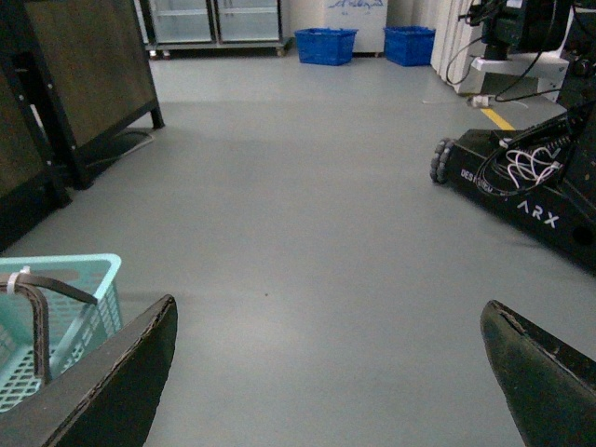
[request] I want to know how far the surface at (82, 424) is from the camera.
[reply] 6.2cm
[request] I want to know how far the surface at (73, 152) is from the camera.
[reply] 128.3cm
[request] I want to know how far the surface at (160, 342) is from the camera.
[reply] 8.7cm
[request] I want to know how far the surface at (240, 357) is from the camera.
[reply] 71.3cm
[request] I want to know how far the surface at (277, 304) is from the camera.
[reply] 82.2cm
